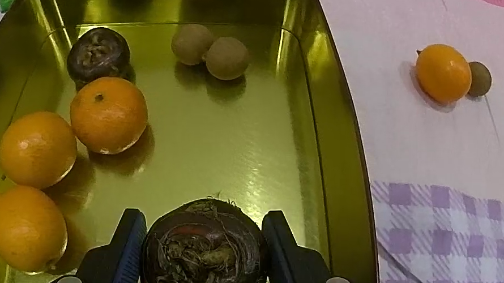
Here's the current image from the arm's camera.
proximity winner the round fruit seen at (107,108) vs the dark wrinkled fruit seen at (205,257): The dark wrinkled fruit
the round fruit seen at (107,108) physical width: 3.7 centimeters
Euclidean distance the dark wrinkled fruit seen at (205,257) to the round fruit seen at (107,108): 9.0 centimeters
